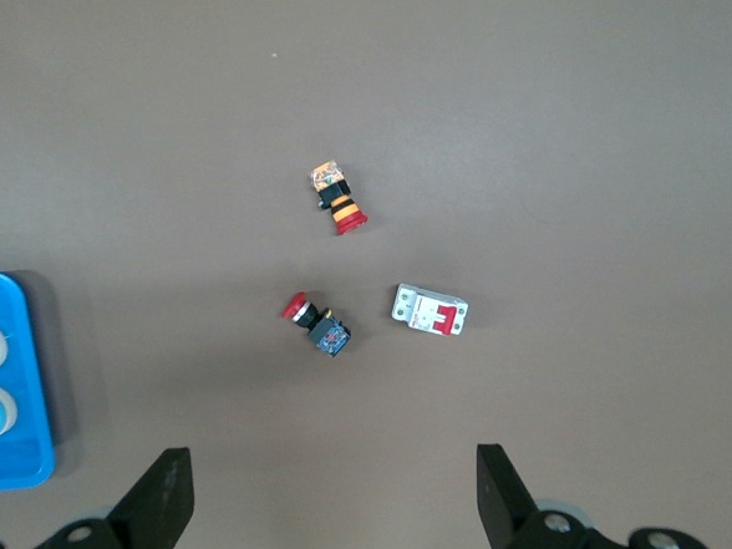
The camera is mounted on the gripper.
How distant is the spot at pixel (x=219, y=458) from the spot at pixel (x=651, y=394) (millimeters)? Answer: They're about 539 mm apart.
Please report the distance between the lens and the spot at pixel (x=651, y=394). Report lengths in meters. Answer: Depth: 0.582 m.
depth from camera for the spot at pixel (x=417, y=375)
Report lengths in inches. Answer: 22.9 in from the camera.
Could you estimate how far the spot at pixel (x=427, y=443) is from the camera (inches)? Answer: The depth is 23.4 in.
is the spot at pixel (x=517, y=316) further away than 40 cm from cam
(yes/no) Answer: Yes.
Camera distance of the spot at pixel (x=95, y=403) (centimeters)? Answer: The depth is 59.1 cm.
